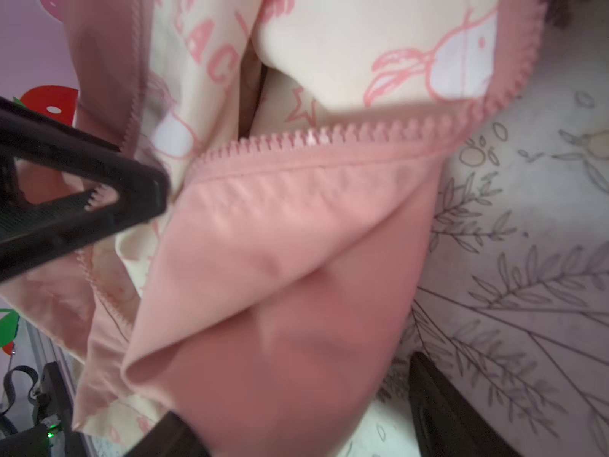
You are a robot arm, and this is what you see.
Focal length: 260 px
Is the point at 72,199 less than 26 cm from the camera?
Yes.

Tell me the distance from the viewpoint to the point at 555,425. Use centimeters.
I'd say 7.2 cm.

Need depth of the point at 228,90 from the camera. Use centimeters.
I'd estimate 8.9 cm.

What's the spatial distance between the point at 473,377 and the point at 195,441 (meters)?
Somewhere around 0.087 m.

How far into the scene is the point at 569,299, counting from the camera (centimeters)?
About 7.1 cm from the camera.

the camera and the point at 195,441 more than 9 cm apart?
No.

